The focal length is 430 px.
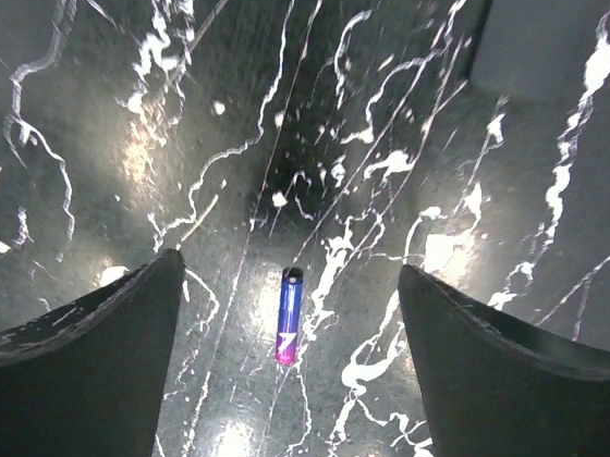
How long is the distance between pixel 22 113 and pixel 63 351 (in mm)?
161

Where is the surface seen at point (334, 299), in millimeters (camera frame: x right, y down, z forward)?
(15, 35, 212)

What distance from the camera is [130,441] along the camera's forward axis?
0.077 m

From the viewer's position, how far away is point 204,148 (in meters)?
0.191

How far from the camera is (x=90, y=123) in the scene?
18.7 cm

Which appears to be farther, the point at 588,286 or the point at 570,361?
the point at 588,286

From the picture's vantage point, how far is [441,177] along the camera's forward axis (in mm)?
198

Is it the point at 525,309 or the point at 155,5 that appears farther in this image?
the point at 525,309

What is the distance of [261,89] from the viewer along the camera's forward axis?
18.5 cm

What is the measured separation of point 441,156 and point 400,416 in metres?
0.122

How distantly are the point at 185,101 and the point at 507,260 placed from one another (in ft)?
0.553

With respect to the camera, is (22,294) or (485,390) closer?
(485,390)

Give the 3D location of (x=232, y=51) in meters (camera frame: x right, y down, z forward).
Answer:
(-0.031, -0.076, 0.181)

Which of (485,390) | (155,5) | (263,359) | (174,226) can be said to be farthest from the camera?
(263,359)

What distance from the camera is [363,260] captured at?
0.681 feet

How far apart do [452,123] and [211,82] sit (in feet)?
0.355

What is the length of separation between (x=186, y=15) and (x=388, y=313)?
0.479 ft

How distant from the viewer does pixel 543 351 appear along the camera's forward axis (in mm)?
75

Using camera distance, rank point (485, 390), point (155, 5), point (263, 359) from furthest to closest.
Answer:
1. point (263, 359)
2. point (155, 5)
3. point (485, 390)

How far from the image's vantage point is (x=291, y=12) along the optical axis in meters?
0.177

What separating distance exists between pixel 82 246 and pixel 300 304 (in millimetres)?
109

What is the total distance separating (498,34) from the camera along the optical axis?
17.9cm

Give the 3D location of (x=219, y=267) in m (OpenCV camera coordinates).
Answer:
(-0.042, 0.019, 0.206)
